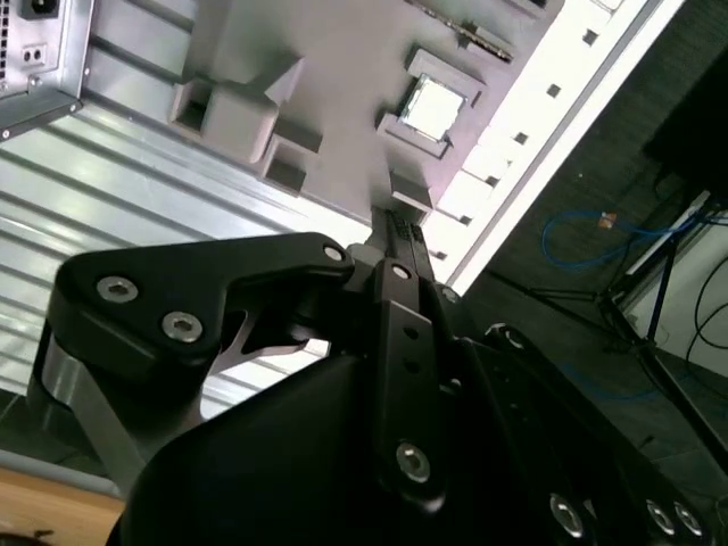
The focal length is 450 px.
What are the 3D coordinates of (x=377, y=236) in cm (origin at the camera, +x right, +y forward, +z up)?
(0.5, 16.3, 1.2)

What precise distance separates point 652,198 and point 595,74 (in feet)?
3.750

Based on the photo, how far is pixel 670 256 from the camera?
1140 mm

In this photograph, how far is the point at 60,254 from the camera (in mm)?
414

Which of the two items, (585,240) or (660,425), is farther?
(660,425)

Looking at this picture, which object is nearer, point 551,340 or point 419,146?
point 419,146

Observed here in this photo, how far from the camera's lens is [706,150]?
1030mm

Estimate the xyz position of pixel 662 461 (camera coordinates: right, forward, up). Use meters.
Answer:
(1.272, 1.888, -0.810)

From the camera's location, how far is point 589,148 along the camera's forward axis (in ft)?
3.926

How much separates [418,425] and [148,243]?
39.5cm

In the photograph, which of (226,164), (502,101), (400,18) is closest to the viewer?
(400,18)

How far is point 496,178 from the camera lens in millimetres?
367

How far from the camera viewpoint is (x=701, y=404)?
62.94 inches

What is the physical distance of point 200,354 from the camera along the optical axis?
2.84 inches

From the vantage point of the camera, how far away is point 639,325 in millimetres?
1327

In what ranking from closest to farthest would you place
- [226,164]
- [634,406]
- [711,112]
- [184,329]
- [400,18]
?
[184,329] < [400,18] < [226,164] < [711,112] < [634,406]

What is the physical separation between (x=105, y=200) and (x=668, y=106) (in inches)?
51.01

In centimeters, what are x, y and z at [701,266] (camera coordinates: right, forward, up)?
(93.1, 122.5, 1.0)

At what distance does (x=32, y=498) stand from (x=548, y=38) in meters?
1.091

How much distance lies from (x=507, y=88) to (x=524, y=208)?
10.3 cm

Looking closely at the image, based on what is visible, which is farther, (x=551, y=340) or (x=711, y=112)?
(x=551, y=340)

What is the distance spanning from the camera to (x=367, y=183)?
1.197 ft

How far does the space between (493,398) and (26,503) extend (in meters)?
1.087
